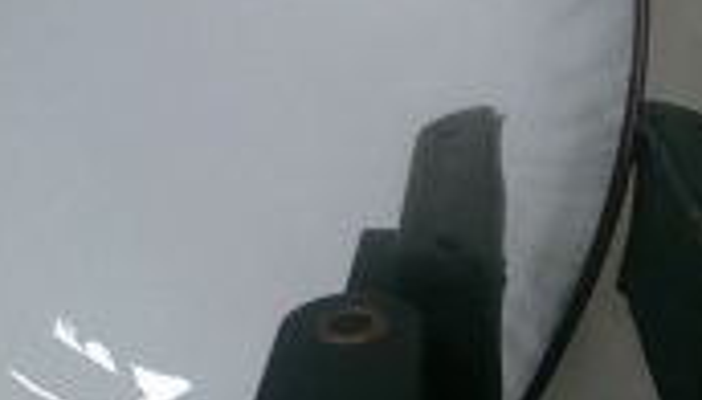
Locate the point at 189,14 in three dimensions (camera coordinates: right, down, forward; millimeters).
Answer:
(-34, -41, 196)

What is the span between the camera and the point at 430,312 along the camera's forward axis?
0.240 ft

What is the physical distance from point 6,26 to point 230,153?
71 mm

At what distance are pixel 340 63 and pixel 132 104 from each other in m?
0.055

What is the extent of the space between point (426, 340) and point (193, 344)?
0.118 meters

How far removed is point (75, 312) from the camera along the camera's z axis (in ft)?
0.666

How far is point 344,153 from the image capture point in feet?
0.550

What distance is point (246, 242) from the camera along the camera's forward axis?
0.593 ft

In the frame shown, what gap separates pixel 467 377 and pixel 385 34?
0.346 feet

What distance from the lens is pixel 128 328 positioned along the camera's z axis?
195mm

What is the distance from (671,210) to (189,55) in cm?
13.7

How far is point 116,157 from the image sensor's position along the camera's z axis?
8.05 inches

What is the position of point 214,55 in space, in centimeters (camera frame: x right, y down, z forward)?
(-2.8, -3.1, 19.2)

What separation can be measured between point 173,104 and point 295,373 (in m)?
0.139

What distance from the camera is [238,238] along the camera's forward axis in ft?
0.598

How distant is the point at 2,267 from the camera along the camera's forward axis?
8.40 inches

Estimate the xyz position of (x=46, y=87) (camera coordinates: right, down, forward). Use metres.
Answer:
(-0.069, -0.026, 0.214)

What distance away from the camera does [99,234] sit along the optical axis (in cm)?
20.4
